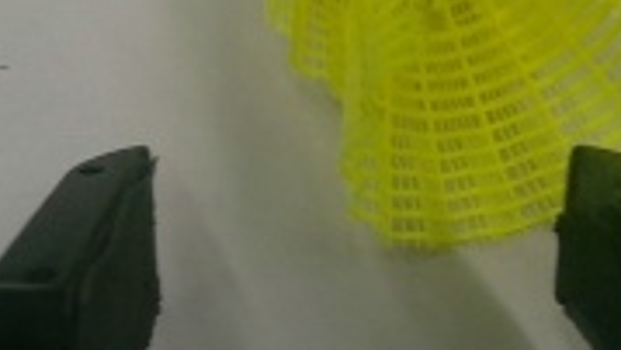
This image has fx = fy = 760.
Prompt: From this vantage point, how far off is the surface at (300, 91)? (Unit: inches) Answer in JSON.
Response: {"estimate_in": 5.2}

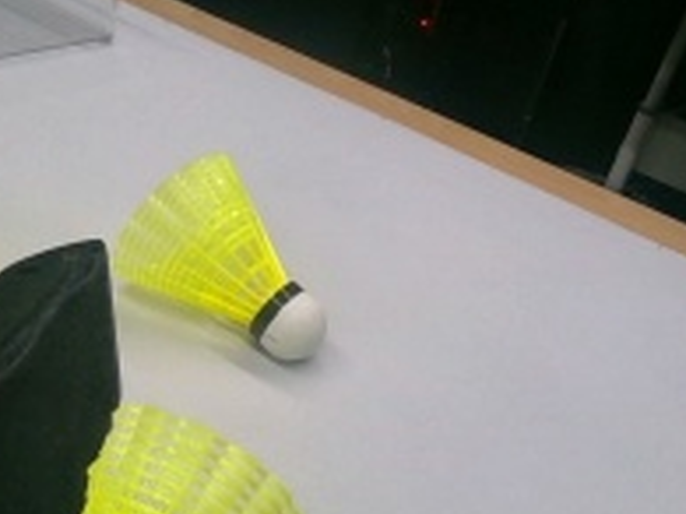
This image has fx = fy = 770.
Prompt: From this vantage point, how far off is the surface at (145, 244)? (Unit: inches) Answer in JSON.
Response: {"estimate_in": 11.2}

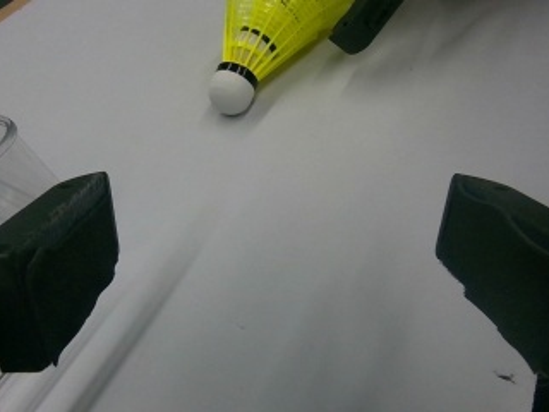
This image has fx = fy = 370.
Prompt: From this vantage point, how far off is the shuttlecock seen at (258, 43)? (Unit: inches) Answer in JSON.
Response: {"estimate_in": 9.0}

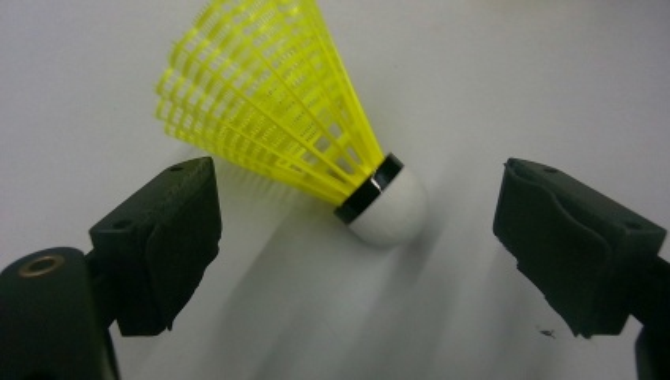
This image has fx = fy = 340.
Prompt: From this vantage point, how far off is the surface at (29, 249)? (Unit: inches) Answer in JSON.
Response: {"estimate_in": 4.6}

